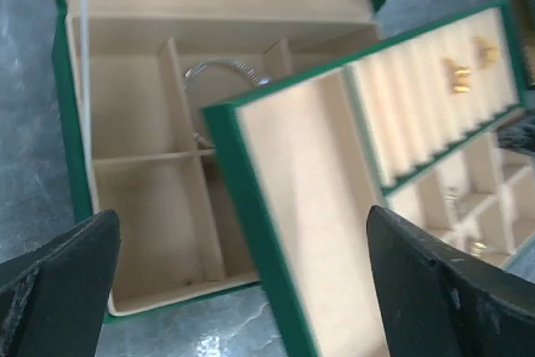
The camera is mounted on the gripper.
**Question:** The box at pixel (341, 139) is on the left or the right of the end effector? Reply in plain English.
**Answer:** Going by the photo, right.

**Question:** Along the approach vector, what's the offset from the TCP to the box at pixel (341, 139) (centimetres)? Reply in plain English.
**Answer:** 6.9 centimetres in the pointing direction.

